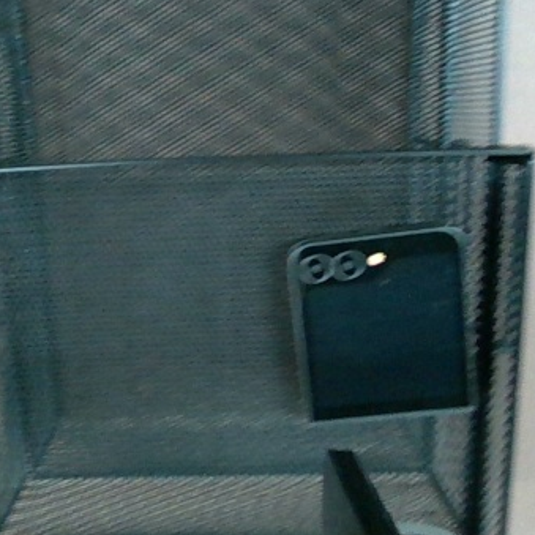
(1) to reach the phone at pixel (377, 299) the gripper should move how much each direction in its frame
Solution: Head 3.5 inches right, 1.0 inches up and 3.7 inches forward.
